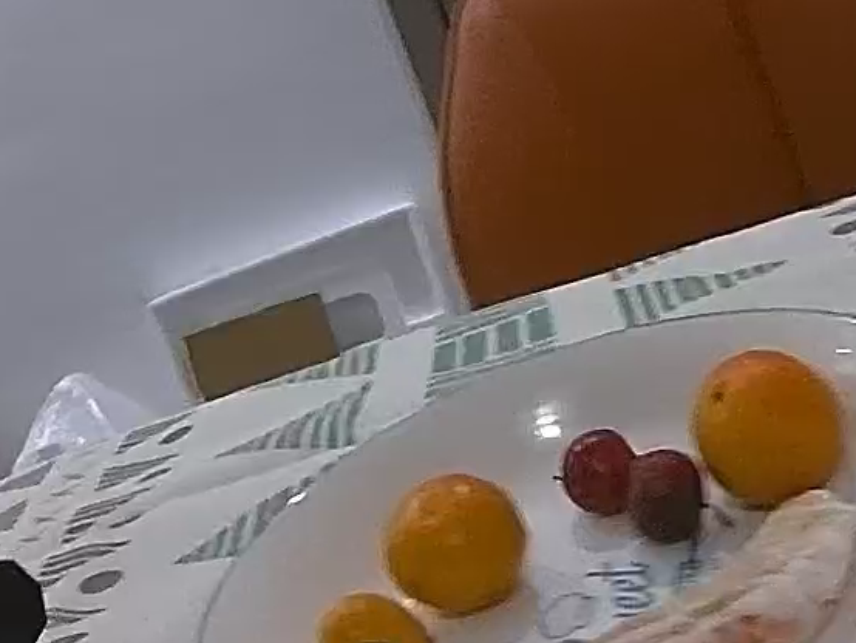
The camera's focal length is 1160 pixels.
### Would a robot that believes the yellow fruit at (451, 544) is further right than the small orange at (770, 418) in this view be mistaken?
yes

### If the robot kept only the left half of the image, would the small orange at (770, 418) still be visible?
no

